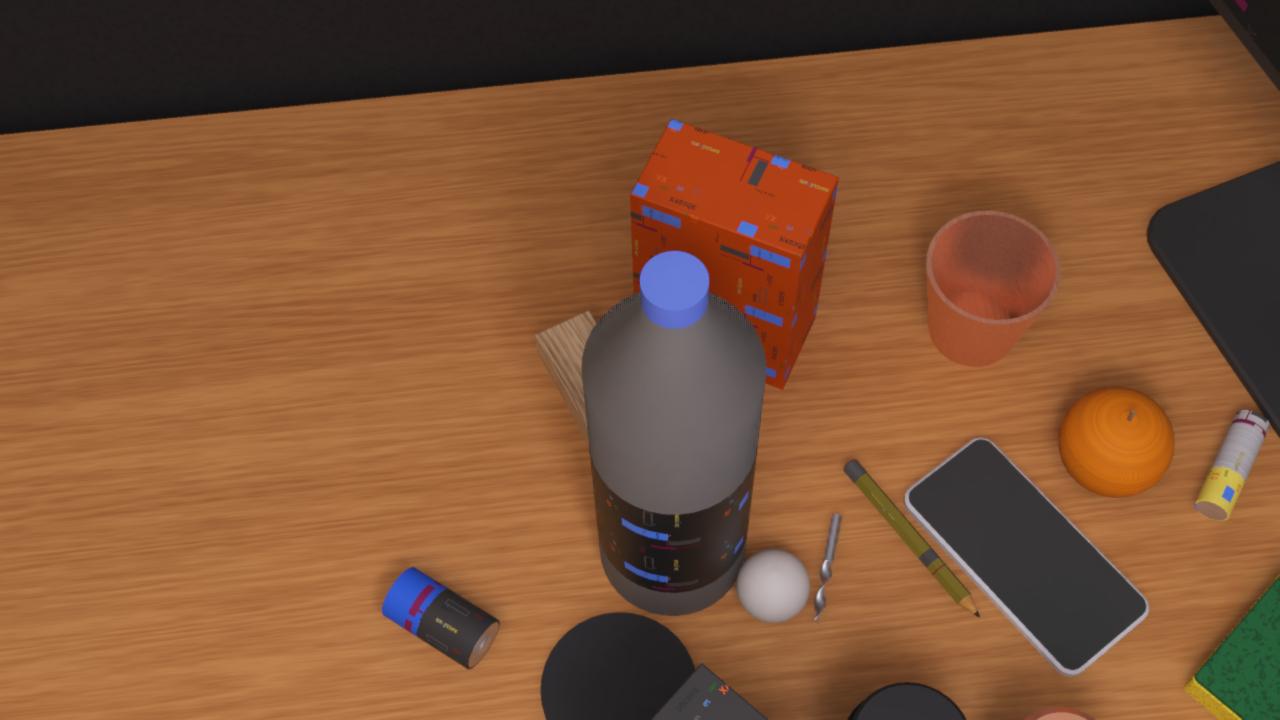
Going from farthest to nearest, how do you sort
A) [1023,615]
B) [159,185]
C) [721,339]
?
[159,185] → [1023,615] → [721,339]

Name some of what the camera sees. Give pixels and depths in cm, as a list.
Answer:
- bottle (673, 437): 72.9 cm

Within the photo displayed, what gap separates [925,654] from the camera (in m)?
0.924

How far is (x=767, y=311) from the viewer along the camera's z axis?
93.2 centimetres

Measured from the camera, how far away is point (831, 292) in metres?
1.041

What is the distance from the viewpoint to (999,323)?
0.940m

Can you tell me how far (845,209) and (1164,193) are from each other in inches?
8.53

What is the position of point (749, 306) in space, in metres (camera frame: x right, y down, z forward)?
(0.065, -0.032, 0.936)

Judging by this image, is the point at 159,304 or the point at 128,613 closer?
the point at 128,613

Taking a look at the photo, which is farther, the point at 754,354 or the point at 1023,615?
the point at 1023,615

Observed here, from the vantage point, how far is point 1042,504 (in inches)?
37.76

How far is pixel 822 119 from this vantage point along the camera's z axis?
1107 mm

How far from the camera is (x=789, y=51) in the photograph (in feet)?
3.793

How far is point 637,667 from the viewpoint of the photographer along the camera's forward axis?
91.9 cm

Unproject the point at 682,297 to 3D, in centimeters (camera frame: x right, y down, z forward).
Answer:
(1.8, -2.7, 68.0)

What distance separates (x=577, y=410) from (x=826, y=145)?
0.274 meters

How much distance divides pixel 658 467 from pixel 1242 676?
37.7 cm

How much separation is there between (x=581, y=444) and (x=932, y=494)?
218 mm
